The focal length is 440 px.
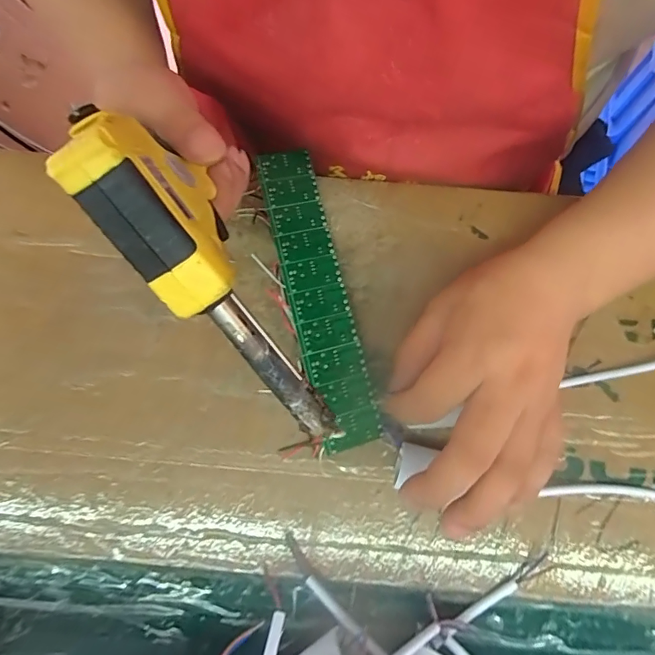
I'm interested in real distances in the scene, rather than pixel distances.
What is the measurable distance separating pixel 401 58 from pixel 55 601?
37.2 centimetres

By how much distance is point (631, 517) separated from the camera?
0.882ft

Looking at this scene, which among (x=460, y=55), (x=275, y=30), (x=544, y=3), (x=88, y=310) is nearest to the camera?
(x=544, y=3)

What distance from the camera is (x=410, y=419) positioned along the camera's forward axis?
0.240 m

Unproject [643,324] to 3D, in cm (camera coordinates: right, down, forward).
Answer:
(21.9, -0.2, 28.1)

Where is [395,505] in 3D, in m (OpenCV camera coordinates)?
(0.044, 0.106, 0.284)

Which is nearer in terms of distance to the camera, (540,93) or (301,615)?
(540,93)

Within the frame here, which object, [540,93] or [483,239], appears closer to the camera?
[540,93]

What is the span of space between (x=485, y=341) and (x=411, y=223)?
0.408ft

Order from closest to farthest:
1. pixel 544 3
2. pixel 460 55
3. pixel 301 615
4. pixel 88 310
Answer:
pixel 544 3
pixel 460 55
pixel 301 615
pixel 88 310

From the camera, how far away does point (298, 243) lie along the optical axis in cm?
30.0

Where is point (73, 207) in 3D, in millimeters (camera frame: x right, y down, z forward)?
(-178, -89, 334)

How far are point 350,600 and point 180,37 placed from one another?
363 mm

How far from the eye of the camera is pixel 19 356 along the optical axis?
32.4cm

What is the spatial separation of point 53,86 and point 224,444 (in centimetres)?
90.8

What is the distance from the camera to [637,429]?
27.5 cm

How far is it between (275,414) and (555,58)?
0.898 feet

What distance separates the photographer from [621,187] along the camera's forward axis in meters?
0.252

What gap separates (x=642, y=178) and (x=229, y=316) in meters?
0.258

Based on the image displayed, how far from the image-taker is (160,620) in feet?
0.986

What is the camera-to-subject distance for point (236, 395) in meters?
0.311

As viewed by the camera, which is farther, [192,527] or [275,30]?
[192,527]

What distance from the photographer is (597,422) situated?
0.281 metres
